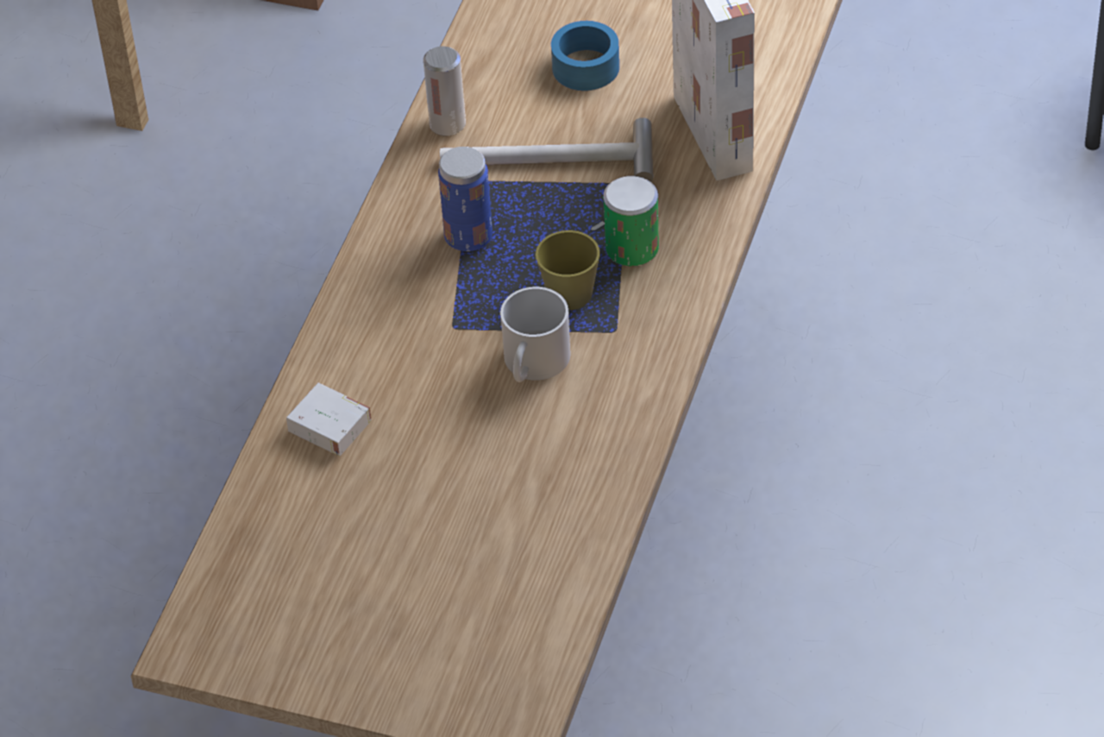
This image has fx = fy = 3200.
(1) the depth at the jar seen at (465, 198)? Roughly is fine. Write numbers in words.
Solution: Fourteen feet.
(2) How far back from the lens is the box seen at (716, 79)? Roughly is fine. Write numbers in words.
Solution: Fourteen feet.
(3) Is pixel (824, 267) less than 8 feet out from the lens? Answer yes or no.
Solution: No.
